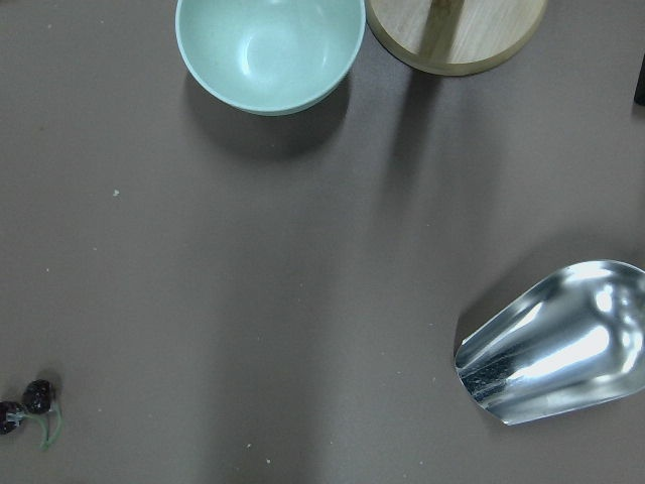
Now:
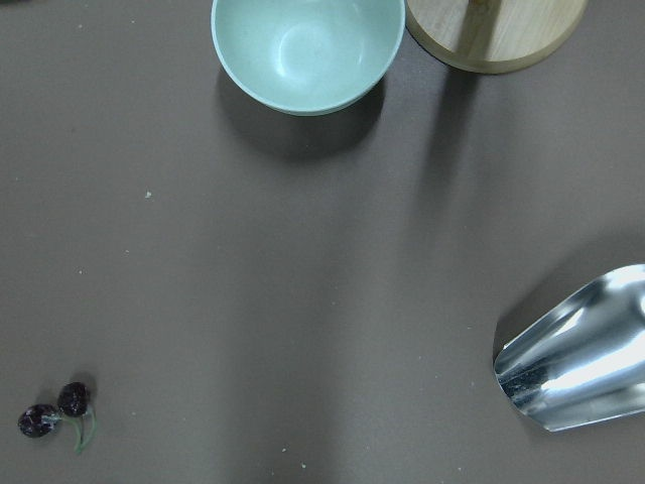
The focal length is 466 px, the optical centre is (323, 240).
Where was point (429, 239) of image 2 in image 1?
[393, 237]
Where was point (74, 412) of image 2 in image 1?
[37, 410]
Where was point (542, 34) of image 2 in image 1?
[502, 38]
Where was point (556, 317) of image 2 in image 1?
[516, 310]
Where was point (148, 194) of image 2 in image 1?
[116, 192]
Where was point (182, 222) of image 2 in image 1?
[150, 220]
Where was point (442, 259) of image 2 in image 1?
[405, 257]
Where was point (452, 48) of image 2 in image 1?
[414, 51]
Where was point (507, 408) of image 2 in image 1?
[467, 403]
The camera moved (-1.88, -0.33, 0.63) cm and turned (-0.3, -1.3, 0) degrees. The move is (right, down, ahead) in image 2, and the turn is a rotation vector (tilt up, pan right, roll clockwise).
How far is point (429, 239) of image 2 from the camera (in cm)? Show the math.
In image 1: (393, 237)
Lens distortion: small
Without the rotation = (393, 237) rotated by (0.3, 1.3, 0) degrees = (404, 235)
Disparity in x = 404 - 429 = -25 px
Pixels from centre = 404 - 323 = 81 px
Depth = (focal length · move right - pixels from centre · move ahead) / disparity = (466 · (-1.88) - 81 · 0.63) / (-25) = (-876.08 - 51.03) / (-25) = -927.11 / (-25) = 37.1 cm
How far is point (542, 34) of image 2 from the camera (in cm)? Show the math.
In image 1: (502, 38)
Lens distortion: small
Without the rotation = (502, 38) rotated by (0.3, 1.3, 0) degrees = (515, 33)
Disparity in x = 515 - 542 = -27 px
Pixels from centre = 515 - 323 = 192 px
Depth = (focal length · move right - pixels from centre · move ahead) / disparity = (466 · (-1.88) - 192 · 0.63) / (-27) = (-876.08 - 120.96) / (-27) = -997.04 / (-27) = 36.9 cm
